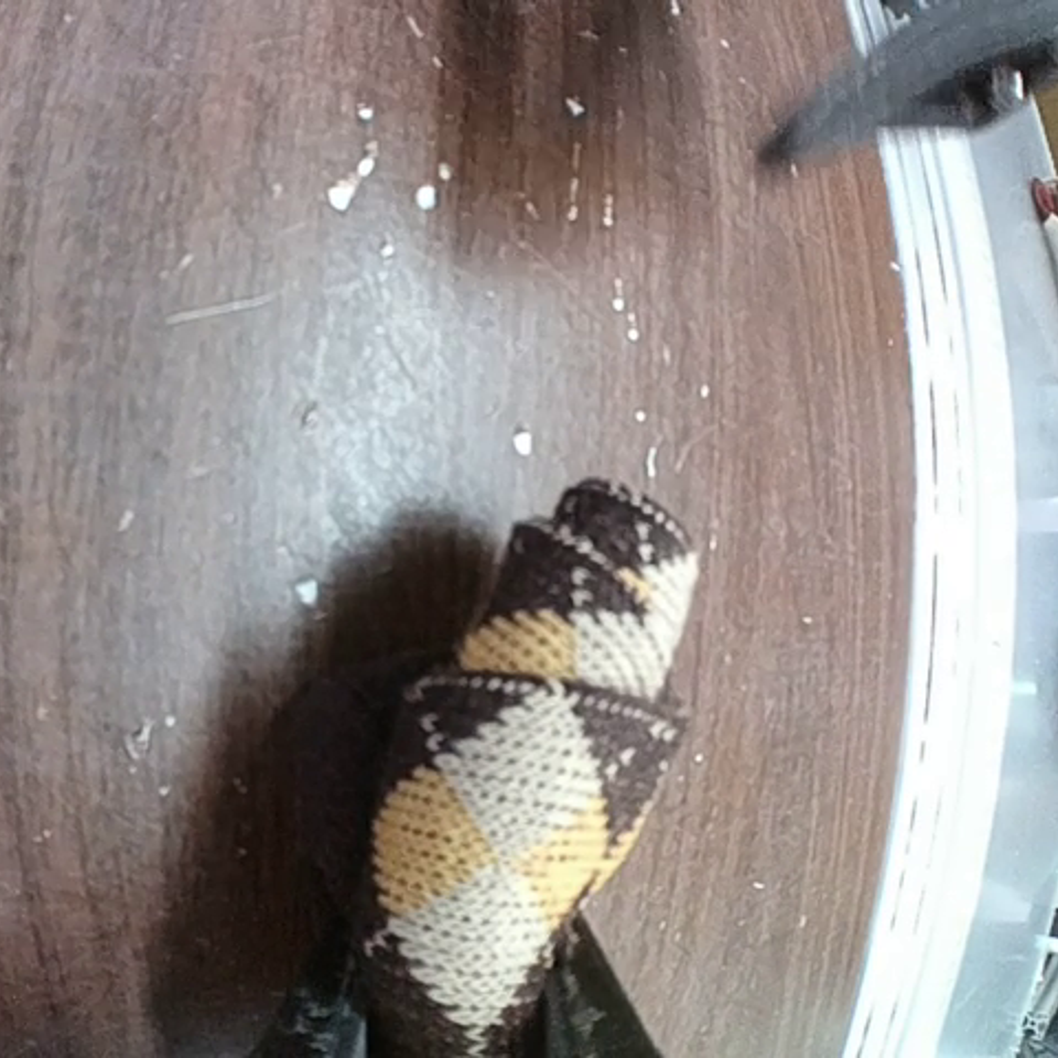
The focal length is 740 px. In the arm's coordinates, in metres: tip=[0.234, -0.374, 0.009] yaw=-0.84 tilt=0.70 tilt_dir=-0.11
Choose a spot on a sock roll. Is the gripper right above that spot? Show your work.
Sock roll: at (527, 805)
Where the gripper would land: (420, 910)
Error right in the picture ≈ -0.008 m (as if seen from straight overhead; perspective puts the point's pixel right of the landing spot)
Error up in the picture ≈ 0.027 m
Picture right, in the arm's axes = (cos(yaw), sin(yaw)) = (cos(-0.84), sin(-0.84)) = (0.667, -0.745)
Picture up, in the arm's axes = (-sin(yaw), cos(yaw)) = (0.745, 0.667)
Move = error right × picture right + error up × picture up = -0.008 × (0.667, -0.745) + 0.027 × (0.745, 0.667) = (0.015, 0.024) m
Target = tip + move = (0.234, -0.374) + (0.015, 0.024) = (0.249, -0.350) m
Distance to move = √(0.015² + 0.024²) = 0.028 m
Lined up (within 0.02 m)? 0.028 ≥ 0.02, so no
